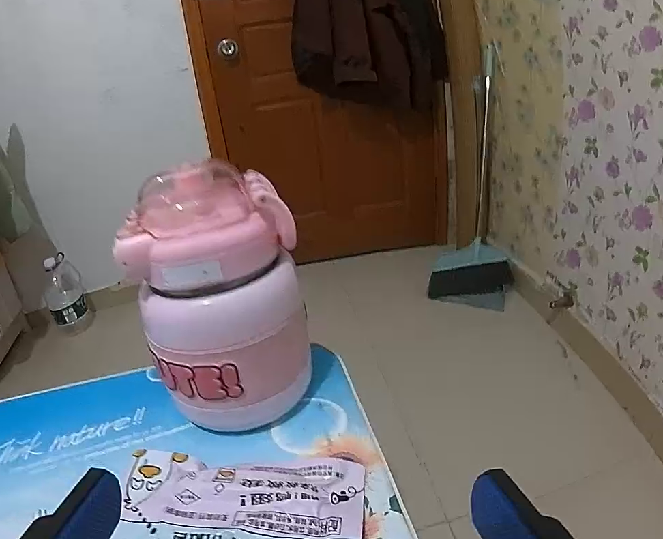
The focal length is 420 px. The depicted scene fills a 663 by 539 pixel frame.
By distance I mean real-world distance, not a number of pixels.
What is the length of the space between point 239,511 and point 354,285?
4.426 ft

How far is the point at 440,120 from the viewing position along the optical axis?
152.1cm

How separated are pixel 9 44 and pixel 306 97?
3.810ft

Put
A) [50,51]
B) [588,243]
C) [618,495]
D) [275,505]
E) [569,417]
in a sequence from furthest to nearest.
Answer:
[50,51] > [588,243] > [569,417] > [618,495] > [275,505]

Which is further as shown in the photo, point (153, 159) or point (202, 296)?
point (153, 159)

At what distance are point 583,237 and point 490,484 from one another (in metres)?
1.167

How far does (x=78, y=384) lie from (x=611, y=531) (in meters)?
0.951

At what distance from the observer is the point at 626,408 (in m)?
0.850

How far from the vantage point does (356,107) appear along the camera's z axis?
1.464 metres

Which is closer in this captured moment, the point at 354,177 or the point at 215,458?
the point at 215,458

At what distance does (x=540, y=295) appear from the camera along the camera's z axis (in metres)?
1.248

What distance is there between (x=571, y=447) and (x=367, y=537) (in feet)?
2.859

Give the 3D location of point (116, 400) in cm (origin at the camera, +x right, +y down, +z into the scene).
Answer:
(-17.2, 9.9, 28.8)

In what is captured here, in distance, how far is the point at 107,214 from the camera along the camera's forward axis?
1.439 metres

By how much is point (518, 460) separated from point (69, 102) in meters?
1.768

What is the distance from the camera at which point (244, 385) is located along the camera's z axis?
22.5 centimetres

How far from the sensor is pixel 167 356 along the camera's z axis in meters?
0.222

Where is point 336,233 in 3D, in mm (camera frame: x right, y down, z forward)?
(21, -144, 1672)

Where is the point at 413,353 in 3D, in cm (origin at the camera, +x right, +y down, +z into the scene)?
(23.7, 23.3, 115.8)

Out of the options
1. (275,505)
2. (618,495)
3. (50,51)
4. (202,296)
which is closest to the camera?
(275,505)

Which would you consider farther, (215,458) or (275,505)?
(215,458)

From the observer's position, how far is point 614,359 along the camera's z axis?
2.991ft

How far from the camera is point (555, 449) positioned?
80.0cm
